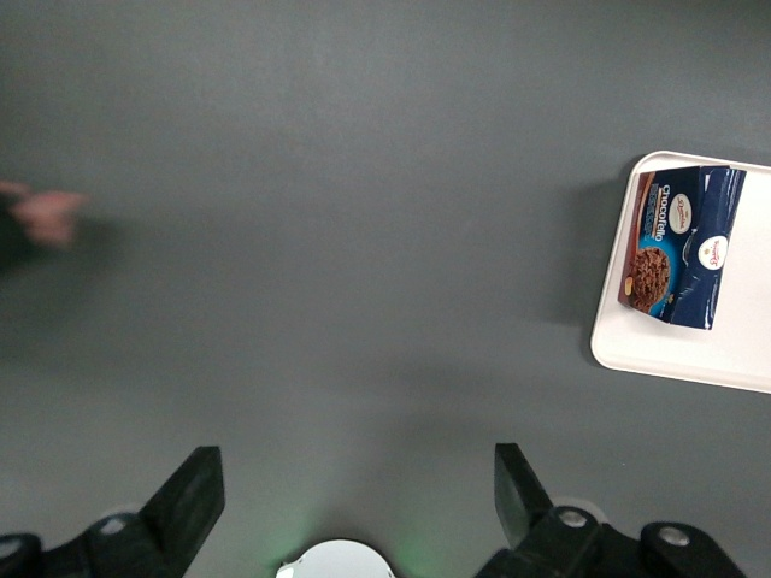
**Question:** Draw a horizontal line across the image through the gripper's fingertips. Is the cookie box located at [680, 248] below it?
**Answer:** no

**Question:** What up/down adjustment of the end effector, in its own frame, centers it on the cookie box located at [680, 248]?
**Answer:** up: 2.0in

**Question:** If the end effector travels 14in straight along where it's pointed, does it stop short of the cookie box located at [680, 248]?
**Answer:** no

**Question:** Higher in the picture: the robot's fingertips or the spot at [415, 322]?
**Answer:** the spot at [415, 322]

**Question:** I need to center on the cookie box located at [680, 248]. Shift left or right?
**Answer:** right

